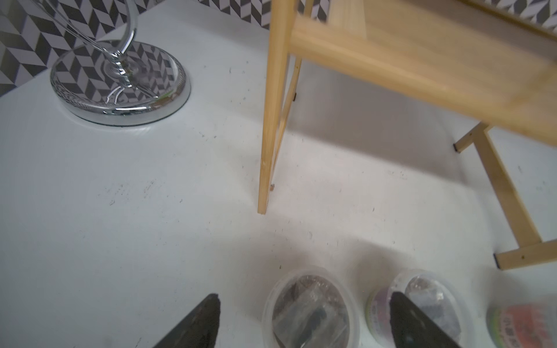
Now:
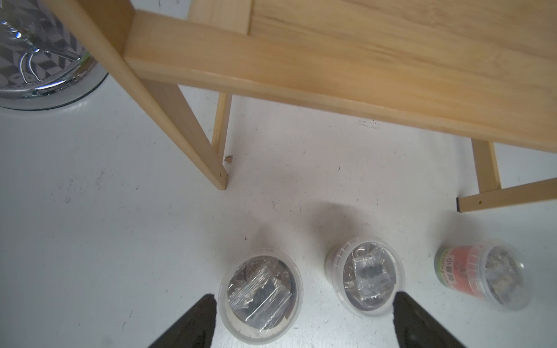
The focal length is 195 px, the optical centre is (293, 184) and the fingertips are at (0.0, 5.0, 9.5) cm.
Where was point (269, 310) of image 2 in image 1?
[321, 342]
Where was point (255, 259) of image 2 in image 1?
[303, 278]
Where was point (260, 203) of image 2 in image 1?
[298, 231]
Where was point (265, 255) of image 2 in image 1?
[315, 275]
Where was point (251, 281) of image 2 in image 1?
[300, 303]
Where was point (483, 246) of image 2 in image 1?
[546, 301]
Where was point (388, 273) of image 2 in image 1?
[449, 317]
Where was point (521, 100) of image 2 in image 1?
out of view
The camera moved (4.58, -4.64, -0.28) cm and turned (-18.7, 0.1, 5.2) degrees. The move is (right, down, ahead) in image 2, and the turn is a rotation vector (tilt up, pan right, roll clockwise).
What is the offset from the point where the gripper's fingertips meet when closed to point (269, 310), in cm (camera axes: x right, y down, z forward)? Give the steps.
In image 1: (321, 342)
Lens distortion: small
Without the rotation = (321, 342) rotated by (18.7, -0.1, -5.2) degrees = (325, 254)
Disparity in x = 325 - 269 = 56 px
Pixels from centre = 325 - 293 = 32 px
Depth = (focal length × move right - pixels from centre × move ahead) / disparity = (195 × 4.58 - 32 × (-0.28)) / 56 = (893.1 - (-8.96)) / 56 = 902.06 / 56 = 16.1 cm
Right of the camera ≈ -2.0 cm
Down from the camera ≈ 9.7 cm
From the fingertips = (right, down, depth) - fingertips = (-2.0, 9.7, 16.1) - (0.0, 5.0, 9.5) = (-2.0, 4.7, 6.6) cm
Is that point where the fingertips would close? no
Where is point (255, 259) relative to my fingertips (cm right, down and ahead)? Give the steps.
In image 1: (303, 278)
Lens distortion: small
Without the rotation = (303, 278) rotated by (18.7, -0.1, -5.2) degrees = (307, 207)
Disparity in x = 307 - 255 = 52 px
Pixels from centre = 307 - 293 = 14 px
Depth = (focal length × move right - pixels from centre × move ahead) / disparity = (195 × 4.58 - 14 × (-0.28)) / 52 = (893.1 - (-3.92)) / 52 = 897.02 / 52 = 17.3 cm
Right of the camera ≈ -3.4 cm
Down from the camera ≈ 6.1 cm
From the fingertips = (right, down, depth) - fingertips = (-3.4, 6.1, 17.3) - (0.0, 5.0, 9.5) = (-3.4, 1.1, 7.8) cm
Is that point where the fingertips would close? no
